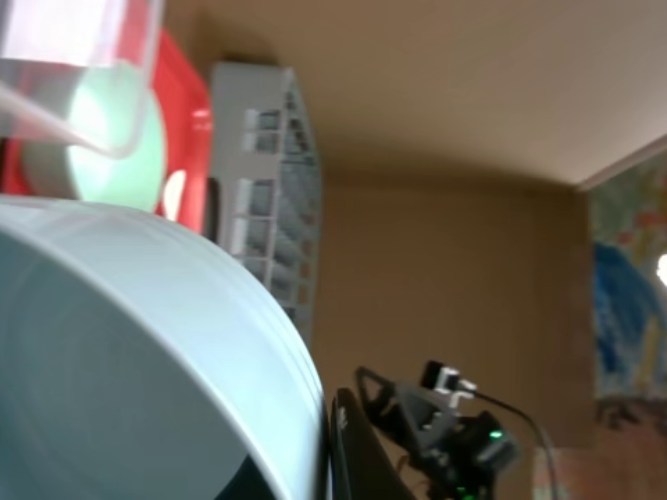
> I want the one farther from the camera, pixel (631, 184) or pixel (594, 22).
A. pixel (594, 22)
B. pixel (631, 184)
B. pixel (631, 184)
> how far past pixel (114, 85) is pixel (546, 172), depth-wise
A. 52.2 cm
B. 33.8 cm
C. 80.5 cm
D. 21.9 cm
C. 80.5 cm
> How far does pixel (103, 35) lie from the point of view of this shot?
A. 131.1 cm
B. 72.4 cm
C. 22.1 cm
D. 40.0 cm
C. 22.1 cm
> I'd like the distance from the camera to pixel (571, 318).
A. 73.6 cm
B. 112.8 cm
B. 112.8 cm
